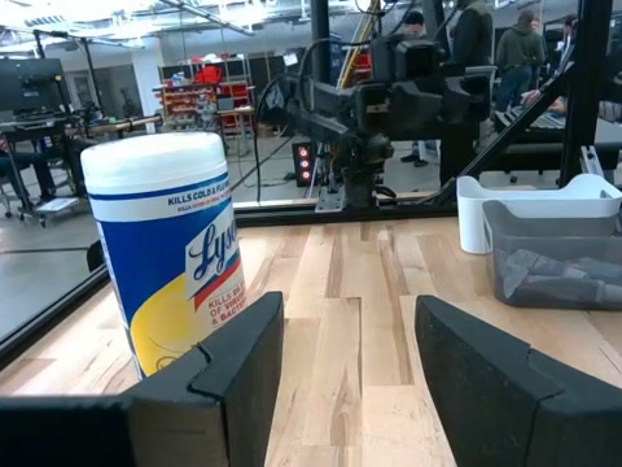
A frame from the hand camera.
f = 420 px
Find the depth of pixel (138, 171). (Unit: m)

0.256 m.

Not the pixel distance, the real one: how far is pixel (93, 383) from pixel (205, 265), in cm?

14.2 cm.

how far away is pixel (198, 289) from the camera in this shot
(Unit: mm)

283 mm.

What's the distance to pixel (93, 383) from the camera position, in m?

0.322 m.

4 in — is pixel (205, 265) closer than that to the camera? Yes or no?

No.

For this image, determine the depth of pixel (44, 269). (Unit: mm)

2445 mm.

